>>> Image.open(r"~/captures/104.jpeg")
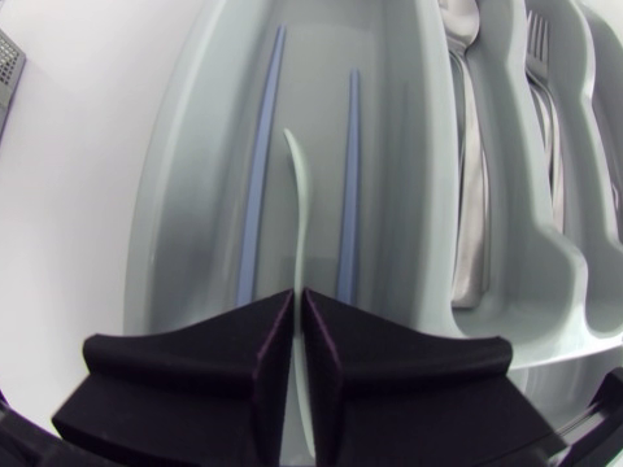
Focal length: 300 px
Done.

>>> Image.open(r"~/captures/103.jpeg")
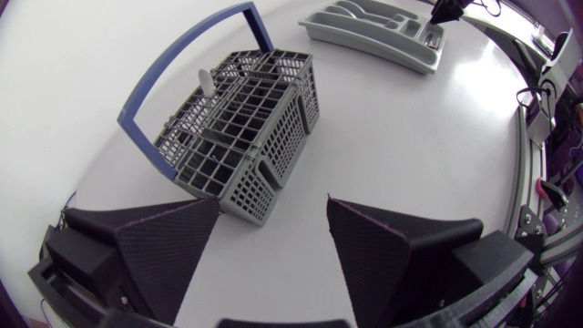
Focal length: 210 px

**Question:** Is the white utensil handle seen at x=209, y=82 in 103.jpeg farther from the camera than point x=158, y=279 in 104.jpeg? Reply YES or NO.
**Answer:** YES

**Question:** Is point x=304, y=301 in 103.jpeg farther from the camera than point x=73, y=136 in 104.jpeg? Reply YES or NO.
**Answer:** YES

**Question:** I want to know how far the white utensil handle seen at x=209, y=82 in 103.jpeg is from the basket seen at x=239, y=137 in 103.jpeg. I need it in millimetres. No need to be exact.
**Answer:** 101 mm

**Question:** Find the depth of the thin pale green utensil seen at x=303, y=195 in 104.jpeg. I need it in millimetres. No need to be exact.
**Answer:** 123 mm

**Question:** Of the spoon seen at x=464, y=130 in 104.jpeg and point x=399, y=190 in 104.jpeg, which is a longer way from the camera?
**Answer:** the spoon seen at x=464, y=130 in 104.jpeg

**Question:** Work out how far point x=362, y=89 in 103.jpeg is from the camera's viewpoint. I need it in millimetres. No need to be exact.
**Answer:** 362 mm

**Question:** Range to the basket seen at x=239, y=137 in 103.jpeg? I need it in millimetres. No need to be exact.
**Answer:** 201 mm

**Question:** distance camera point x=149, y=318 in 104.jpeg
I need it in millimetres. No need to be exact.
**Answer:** 75 mm

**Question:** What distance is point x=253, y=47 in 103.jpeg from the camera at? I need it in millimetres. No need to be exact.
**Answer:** 548 mm

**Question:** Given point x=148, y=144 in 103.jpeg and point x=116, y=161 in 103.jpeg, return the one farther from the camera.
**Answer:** point x=116, y=161 in 103.jpeg

